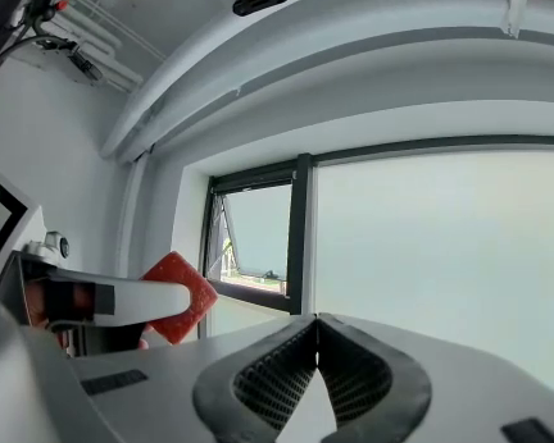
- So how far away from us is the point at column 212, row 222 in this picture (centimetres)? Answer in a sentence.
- The point at column 212, row 222 sits 157.2 centimetres from the camera.
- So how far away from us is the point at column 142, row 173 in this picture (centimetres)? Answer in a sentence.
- The point at column 142, row 173 sits 170.1 centimetres from the camera.
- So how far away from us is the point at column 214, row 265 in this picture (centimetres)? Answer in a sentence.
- The point at column 214, row 265 sits 157.7 centimetres from the camera.
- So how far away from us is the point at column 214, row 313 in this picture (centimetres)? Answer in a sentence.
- The point at column 214, row 313 sits 148.4 centimetres from the camera.
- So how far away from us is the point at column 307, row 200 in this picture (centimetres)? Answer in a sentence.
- The point at column 307, row 200 sits 105.3 centimetres from the camera.
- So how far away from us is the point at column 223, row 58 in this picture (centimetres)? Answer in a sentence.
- The point at column 223, row 58 sits 74.5 centimetres from the camera.
